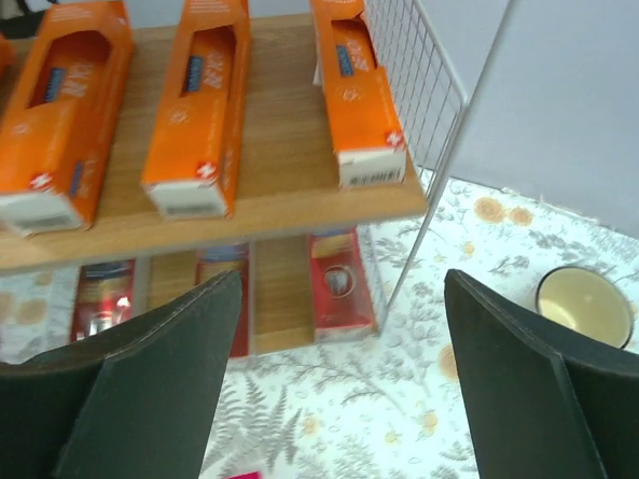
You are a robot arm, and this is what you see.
The gripper should line up with the orange toothpaste carton @ (60, 113); which way should it move sideways?
A: left B: right
A

To end up at the orange toothpaste carton @ (60, 113), should the wooden board @ (288, 194) be nudged left or right?
A: left B: right
A

In the direction the gripper is pointing, would moving 0.05 m take the fingertips beyond the orange toothpaste carton @ (60, 113)?
A: No B: Yes
A

Does forward motion of 0.04 m put the gripper's fingertips on the far side of the point level with the wooden board @ (288, 194)?
A: No B: Yes
A

With the wooden board @ (288, 194) as the fixed target, is the orange toothpaste carton @ (60, 113) moved down or up in the image?
A: down B: up
A

